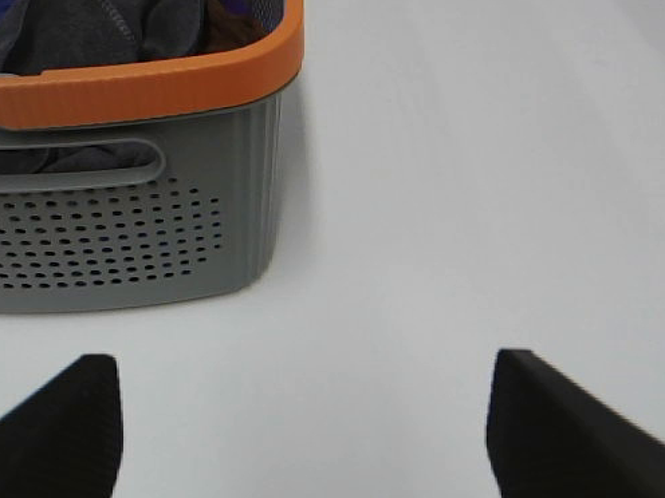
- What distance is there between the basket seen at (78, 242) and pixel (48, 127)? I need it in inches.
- 3.7 inches
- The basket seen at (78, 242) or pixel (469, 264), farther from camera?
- Pixel (469, 264)
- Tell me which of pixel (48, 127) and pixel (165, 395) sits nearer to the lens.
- Pixel (48, 127)
